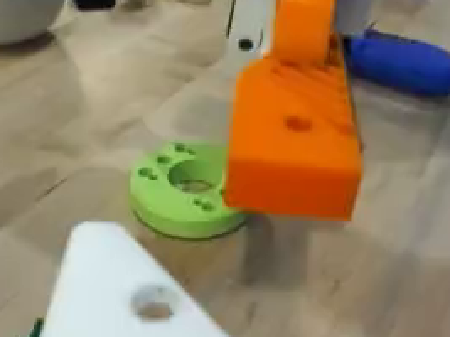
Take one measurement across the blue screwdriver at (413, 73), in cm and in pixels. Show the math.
Real size ≈ 4.8 cm
Edges: (409, 93), (422, 41)
Apparent size = √((422 − 409)² + (93 − 41)²) = 54 px
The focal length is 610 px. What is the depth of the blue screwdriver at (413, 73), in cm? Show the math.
Distance = focal length × real size ÷ apparent size = 610 × 4.8 ÷ 54 = 54.2 cm
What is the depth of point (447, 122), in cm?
53.1
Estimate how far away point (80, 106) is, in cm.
53.0
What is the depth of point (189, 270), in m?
0.381
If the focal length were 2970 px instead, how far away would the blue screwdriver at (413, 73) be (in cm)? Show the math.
Distance = focal length × real size ÷ apparent size = 2970 × 4.8 ÷ 54 = 264.0 cm
